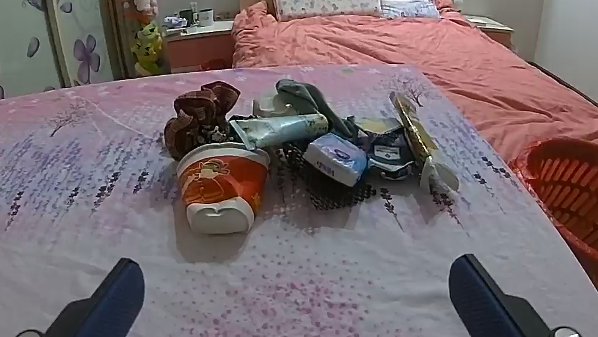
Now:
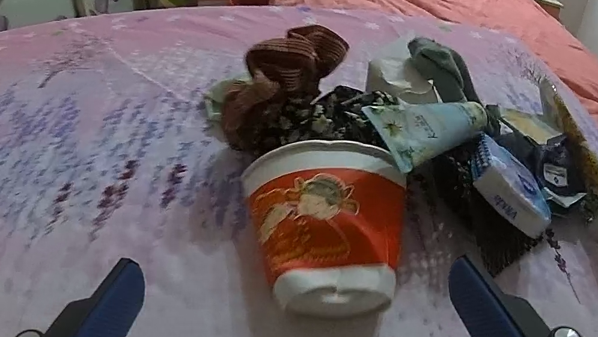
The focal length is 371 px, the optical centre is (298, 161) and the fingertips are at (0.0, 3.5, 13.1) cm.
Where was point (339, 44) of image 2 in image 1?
[232, 91]
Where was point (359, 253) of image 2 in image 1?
[228, 193]
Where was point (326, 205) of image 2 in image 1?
[212, 172]
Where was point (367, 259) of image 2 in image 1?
[232, 196]
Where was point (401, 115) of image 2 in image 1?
[254, 123]
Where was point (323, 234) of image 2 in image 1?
[210, 186]
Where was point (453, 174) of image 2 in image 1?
[294, 154]
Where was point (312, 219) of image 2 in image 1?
[205, 179]
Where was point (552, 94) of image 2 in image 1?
[397, 101]
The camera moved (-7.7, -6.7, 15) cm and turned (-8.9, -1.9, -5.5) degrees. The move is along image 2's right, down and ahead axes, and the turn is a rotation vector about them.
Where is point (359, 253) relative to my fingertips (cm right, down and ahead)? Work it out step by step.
Match in image 1: (228, 193)
Lens distortion: small
Without the rotation = (228, 193) rotated by (8.9, 1.9, 5.5) degrees = (241, 129)
Parallax in y = 129 - 253 = -124 px
Pixels from centre = 129 - 161 = -32 px
Depth = (focal length * move down - pixels from centre * move ahead) / parallax = (371 * (-6.7) - (-32) * 15) / (-124) = (-2485.7 - (-480)) / (-124) = -2005.7 / (-124) = 16.2 cm
Right of the camera = (x - centre x) * depth / focal length = (359 - 298) * 16.2 / 371 = 2.7 cm
Down from the camera = (y - centre y) * depth / focal length = (253 - 161) * 16.2 / 371 = 4.0 cm
From the fingertips = (right, down, depth) - fingertips = (2.7, 4.0, 16.2) - (0.0, 3.5, 13.1) = (2.7, 0.5, 3.1) cm
Would closing now pinch that exact spot? no
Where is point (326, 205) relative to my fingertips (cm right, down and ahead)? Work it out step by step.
Match in image 1: (212, 172)
Lens distortion: small
Without the rotation = (212, 172) rotated by (8.9, 1.9, 5.5) degrees = (226, 107)
Parallax in x = 226 - 326 = -100 px
Pixels from centre = 226 - 298 = -72 px
Depth = (focal length * move right - pixels from centre * move ahead) / parallax = (371 * (-7.7) - (-72) * 15) / (-100) = (-2856.7 - (-1080)) / (-100) = -1776.7 / (-100) = 17.8 cm
Right of the camera = (x - centre x) * depth / focal length = (326 - 298) * 17.8 / 371 = 1.3 cm
Down from the camera = (y - centre y) * depth / focal length = (205 - 161) * 17.8 / 371 = 2.1 cm
From the fingertips = (right, down, depth) - fingertips = (1.3, 2.1, 17.8) - (0.0, 3.5, 13.1) = (1.3, -1.4, 4.7) cm
Would closing now pinch that exact spot? no
